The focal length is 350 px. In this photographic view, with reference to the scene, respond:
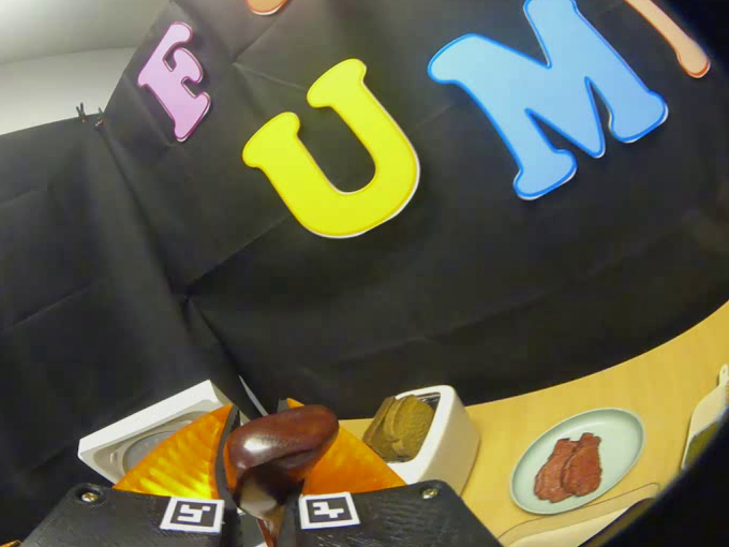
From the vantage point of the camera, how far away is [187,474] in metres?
0.077

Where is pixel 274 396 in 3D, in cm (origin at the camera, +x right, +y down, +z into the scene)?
(-22.4, 38.5, 87.0)

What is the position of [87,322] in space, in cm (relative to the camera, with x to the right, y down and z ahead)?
(-72.4, 16.6, 69.6)

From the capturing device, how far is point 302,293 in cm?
71.1

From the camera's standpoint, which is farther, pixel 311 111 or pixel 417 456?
pixel 311 111

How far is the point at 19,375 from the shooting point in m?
0.550

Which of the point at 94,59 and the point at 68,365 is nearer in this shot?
the point at 68,365

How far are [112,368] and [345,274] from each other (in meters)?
0.689

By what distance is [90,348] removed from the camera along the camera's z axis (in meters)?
0.688

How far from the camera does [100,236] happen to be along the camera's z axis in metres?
0.744

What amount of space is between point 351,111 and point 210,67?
0.368m

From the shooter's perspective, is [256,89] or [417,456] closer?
[417,456]

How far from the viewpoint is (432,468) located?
1.202 feet

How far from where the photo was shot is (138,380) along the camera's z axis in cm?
74.1

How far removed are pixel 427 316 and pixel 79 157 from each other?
110.3cm

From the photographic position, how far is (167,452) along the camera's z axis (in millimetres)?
87

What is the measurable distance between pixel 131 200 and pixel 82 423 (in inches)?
30.80
